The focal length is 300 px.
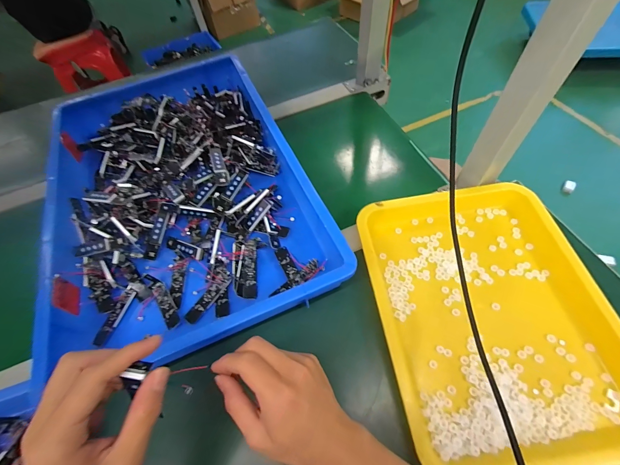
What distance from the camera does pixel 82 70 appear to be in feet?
5.42

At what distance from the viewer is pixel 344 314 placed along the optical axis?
0.40 m

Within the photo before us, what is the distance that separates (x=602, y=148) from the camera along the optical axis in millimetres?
1473

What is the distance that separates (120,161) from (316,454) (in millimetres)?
530

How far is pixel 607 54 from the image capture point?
6.001 feet

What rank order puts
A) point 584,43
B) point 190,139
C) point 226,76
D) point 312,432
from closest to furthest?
point 312,432 < point 584,43 < point 190,139 < point 226,76

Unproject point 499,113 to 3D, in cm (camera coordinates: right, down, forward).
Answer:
(23.2, -14.5, 36.3)

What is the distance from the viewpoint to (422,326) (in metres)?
0.37

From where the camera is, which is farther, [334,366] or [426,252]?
[426,252]

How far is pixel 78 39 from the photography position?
153.3 centimetres

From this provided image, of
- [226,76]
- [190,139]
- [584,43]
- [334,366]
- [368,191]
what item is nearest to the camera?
[584,43]

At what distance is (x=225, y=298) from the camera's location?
0.40m

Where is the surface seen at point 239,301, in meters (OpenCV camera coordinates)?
(-0.094, 0.092, 0.398)

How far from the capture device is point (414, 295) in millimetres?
392

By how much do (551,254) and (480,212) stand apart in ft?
0.34

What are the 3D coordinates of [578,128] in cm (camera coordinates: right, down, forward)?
(140.3, -54.5, 154.6)

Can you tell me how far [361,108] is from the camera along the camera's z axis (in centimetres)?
64.0

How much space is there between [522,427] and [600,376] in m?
0.11

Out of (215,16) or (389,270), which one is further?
(215,16)

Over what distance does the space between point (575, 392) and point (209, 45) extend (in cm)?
260.0

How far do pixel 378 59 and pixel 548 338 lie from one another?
561 millimetres

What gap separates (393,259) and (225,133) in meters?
0.37
